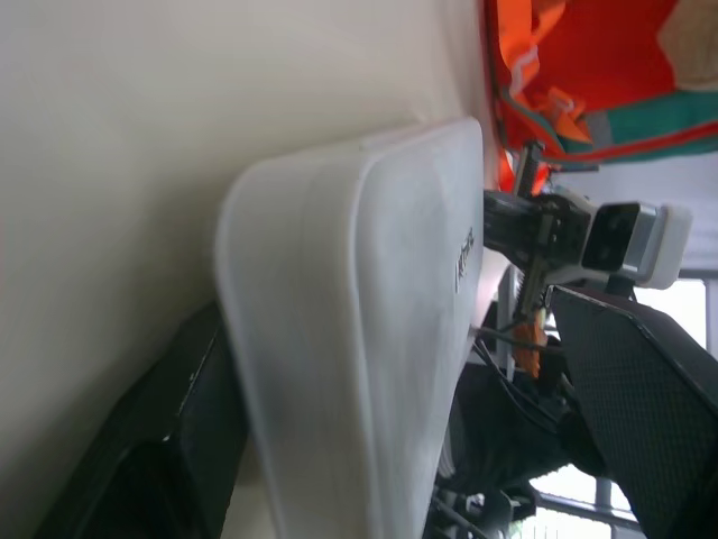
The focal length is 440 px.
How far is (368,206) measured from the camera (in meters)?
0.065

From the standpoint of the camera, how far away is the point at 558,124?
1.244ft

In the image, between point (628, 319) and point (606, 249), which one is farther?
point (606, 249)

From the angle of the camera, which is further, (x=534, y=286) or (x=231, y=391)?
(x=534, y=286)

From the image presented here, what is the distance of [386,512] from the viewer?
0.076 metres

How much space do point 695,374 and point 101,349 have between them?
8.6cm

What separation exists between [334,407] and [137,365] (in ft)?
0.105

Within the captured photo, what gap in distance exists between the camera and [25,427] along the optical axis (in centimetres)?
6.1

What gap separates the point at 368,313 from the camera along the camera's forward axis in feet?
0.213

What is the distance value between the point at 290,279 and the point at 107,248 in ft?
0.097

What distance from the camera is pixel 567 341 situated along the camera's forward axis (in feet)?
0.305

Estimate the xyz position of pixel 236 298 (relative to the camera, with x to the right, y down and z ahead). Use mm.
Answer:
(-18, 4, 66)

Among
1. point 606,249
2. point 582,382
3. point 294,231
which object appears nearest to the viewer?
point 294,231

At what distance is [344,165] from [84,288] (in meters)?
0.043

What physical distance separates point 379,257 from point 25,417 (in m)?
0.055

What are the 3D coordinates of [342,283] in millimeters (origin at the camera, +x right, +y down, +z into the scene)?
(-2, 2, 61)

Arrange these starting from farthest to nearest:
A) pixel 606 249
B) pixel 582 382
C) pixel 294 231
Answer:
pixel 606 249 → pixel 582 382 → pixel 294 231

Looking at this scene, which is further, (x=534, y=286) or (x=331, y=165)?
(x=534, y=286)

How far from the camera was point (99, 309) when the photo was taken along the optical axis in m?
0.068

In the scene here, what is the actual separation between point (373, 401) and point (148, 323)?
38 mm

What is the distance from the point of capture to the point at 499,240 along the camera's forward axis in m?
0.308

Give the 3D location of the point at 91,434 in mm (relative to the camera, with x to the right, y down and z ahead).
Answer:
(-40, 25, 66)

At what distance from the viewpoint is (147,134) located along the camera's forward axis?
70 millimetres
